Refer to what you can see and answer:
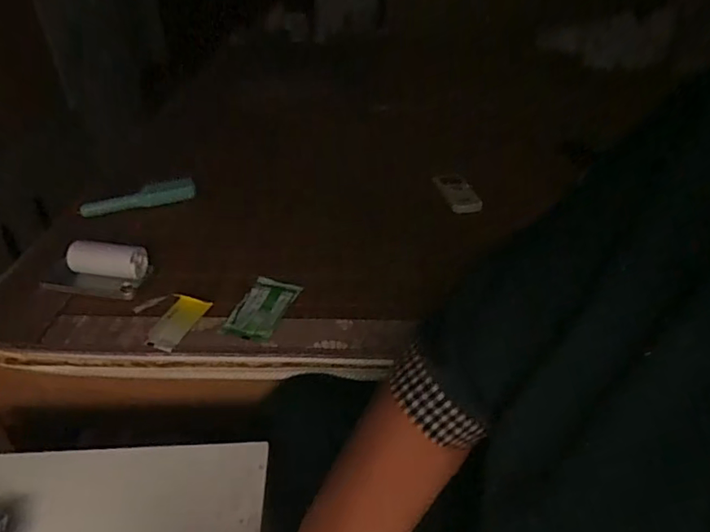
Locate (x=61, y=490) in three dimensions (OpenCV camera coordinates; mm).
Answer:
(-267, 205, 460)

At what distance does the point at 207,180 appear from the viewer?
887 millimetres

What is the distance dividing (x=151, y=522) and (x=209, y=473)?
0.198 feet

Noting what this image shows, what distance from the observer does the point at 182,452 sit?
49.3 cm

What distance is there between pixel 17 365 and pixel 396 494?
531 millimetres

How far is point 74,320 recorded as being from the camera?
629 mm

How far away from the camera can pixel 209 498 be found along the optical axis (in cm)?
45.5

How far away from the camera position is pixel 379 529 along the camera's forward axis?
0.329 m

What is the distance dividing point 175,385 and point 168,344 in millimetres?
67

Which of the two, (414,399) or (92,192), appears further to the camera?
(92,192)

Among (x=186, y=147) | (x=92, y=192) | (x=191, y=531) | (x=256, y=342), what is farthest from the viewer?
(x=92, y=192)

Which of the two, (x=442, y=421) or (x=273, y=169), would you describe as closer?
(x=442, y=421)

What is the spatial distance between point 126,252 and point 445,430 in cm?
53.6

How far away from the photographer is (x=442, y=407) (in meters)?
0.319

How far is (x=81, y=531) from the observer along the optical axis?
1.423 feet

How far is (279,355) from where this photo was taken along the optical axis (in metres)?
0.607

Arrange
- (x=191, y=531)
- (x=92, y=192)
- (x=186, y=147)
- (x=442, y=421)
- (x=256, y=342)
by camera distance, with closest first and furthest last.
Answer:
(x=442, y=421) → (x=191, y=531) → (x=256, y=342) → (x=186, y=147) → (x=92, y=192)

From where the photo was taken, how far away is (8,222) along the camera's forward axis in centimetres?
87.3

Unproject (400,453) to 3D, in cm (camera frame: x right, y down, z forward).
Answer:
(3.1, 12.8, 34.6)

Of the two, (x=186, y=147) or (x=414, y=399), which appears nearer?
(x=414, y=399)

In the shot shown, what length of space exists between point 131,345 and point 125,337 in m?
0.014

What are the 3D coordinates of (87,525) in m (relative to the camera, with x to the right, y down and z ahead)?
(-0.232, 0.225, 0.438)
